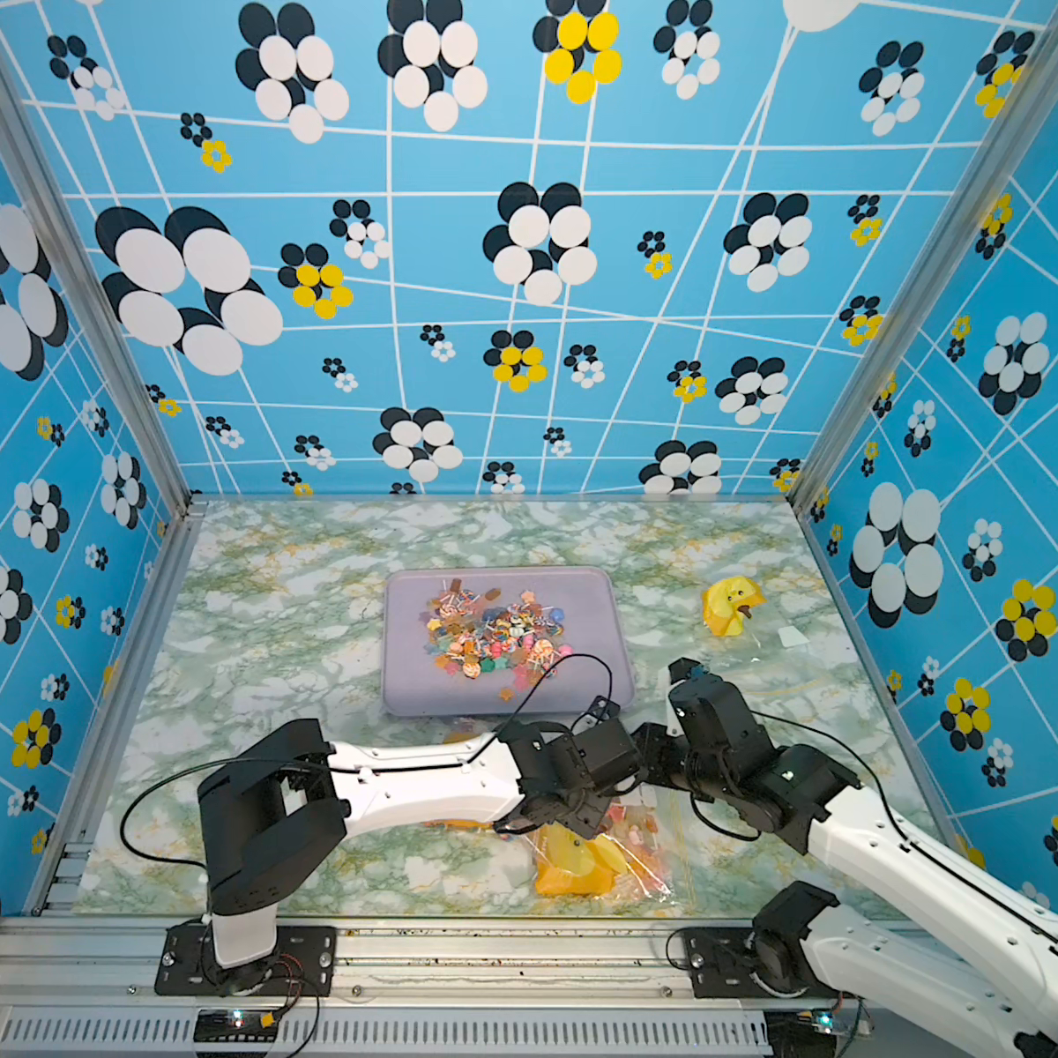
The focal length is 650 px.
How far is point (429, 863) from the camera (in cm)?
82.8
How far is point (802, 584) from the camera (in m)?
1.100
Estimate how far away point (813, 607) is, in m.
1.072
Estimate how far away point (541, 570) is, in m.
1.126
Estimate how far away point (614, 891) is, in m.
0.798
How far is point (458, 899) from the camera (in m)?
0.797
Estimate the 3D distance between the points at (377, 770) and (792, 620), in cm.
83.5
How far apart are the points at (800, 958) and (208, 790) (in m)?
0.591
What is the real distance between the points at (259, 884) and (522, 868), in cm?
46.8
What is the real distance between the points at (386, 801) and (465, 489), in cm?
84.8
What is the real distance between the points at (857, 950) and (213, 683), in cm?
84.9
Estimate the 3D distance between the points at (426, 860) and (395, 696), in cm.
23.1
